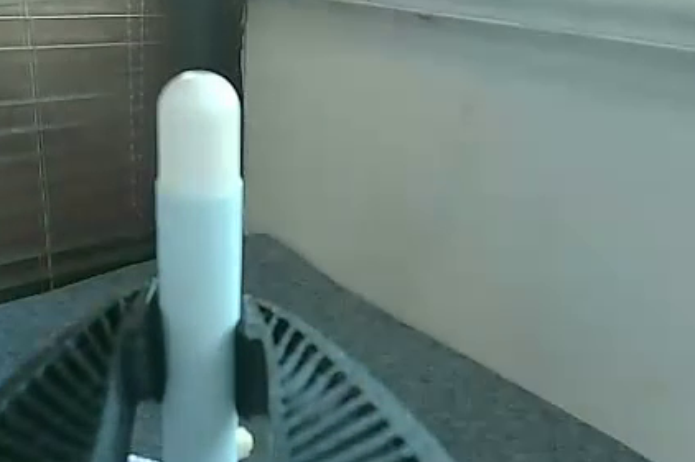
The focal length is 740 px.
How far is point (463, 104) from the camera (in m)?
0.486
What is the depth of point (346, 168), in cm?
59.8
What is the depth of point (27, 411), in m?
0.094
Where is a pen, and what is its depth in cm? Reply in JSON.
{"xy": [198, 203], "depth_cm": 11.2}
